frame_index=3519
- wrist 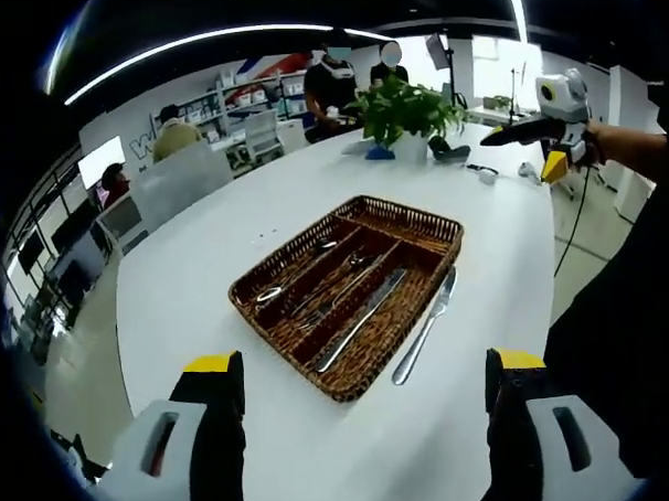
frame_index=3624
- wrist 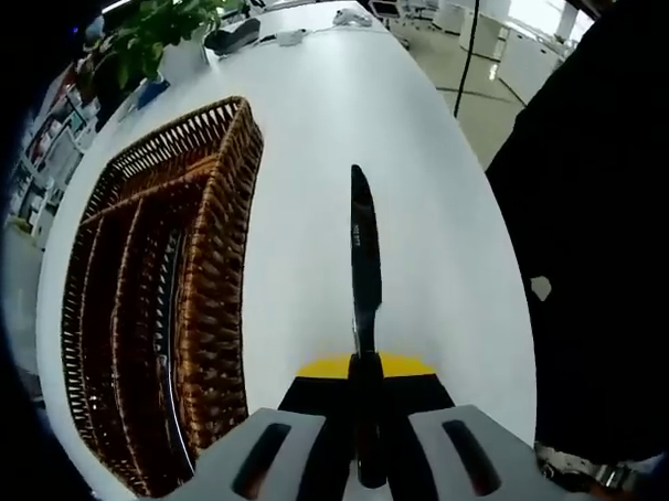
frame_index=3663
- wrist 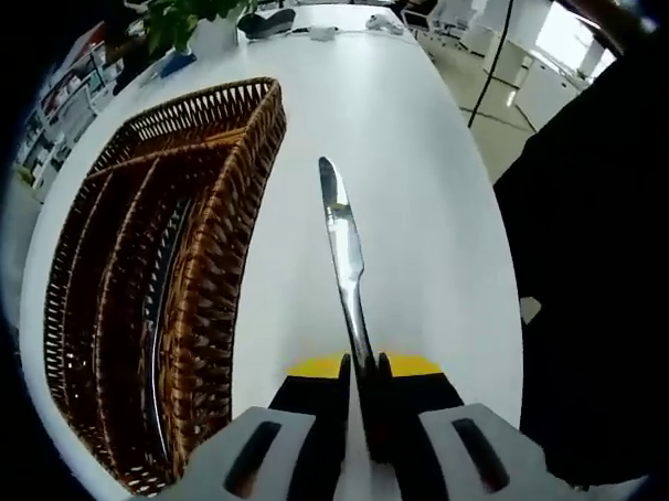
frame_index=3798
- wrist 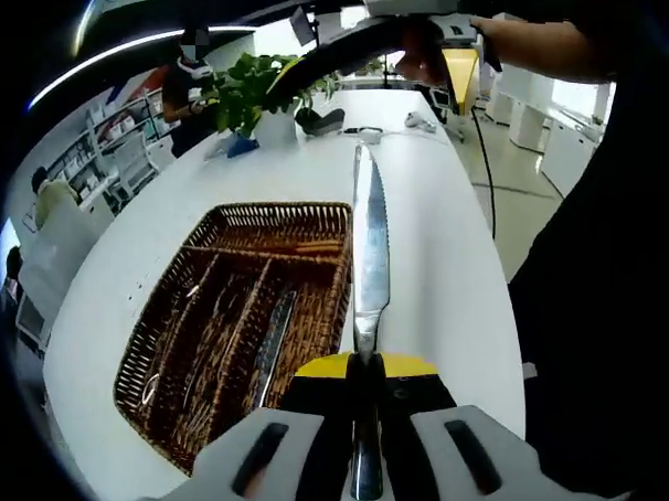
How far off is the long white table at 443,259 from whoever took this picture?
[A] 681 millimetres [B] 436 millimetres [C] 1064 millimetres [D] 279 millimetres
D

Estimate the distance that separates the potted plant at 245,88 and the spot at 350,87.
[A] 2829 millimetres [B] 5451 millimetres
A

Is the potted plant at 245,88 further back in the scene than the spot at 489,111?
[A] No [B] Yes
A

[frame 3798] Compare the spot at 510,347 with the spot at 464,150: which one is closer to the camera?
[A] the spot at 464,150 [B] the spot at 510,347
B

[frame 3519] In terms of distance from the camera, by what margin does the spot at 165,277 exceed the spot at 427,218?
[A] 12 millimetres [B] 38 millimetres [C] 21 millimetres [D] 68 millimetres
D

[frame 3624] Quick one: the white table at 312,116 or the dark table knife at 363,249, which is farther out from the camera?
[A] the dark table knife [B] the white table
B

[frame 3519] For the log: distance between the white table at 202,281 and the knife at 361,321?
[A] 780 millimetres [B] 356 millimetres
B

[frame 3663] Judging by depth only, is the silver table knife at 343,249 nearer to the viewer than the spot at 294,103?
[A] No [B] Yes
B

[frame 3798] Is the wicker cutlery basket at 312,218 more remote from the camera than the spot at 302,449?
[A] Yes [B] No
A

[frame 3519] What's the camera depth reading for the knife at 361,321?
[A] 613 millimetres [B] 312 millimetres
B

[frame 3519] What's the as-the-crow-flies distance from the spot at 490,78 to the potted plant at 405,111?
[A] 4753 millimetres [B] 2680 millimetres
A

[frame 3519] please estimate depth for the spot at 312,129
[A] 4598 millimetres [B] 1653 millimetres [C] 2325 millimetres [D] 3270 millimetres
B

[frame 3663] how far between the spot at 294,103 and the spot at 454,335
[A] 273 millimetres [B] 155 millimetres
A

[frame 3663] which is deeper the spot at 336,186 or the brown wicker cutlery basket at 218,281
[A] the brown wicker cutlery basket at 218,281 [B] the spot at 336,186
B

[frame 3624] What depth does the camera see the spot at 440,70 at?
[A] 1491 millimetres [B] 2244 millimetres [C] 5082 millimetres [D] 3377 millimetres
A

